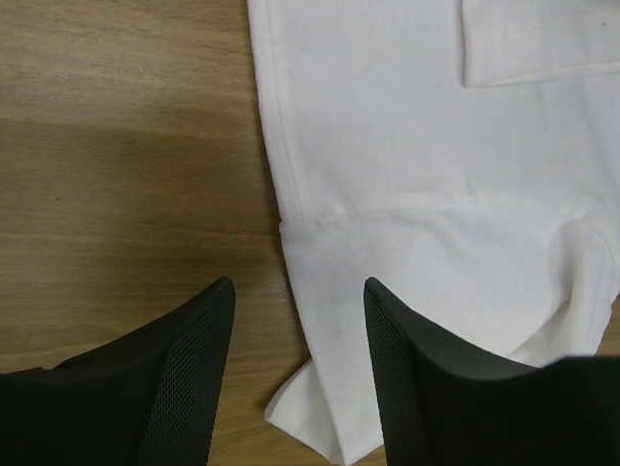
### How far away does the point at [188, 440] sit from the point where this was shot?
0.099 meters

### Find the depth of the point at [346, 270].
0.191 meters

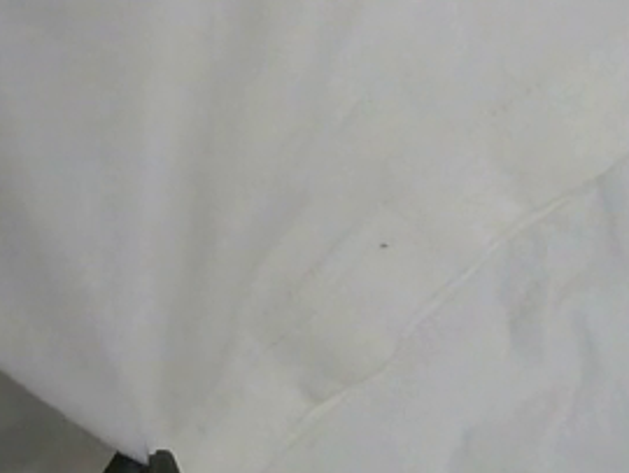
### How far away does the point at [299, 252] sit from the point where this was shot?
0.177 meters

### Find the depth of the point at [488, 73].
0.194 meters

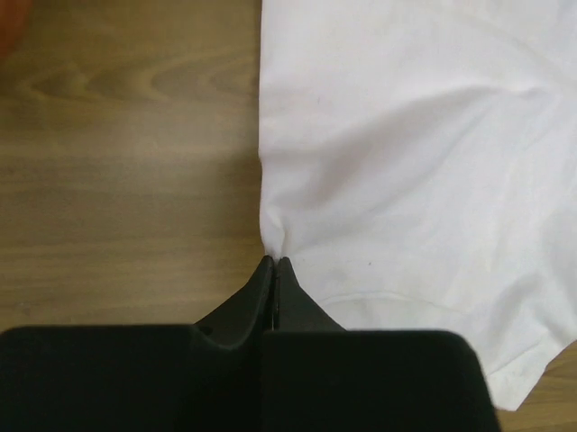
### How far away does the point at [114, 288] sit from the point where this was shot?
0.215 meters

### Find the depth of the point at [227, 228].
0.217 meters

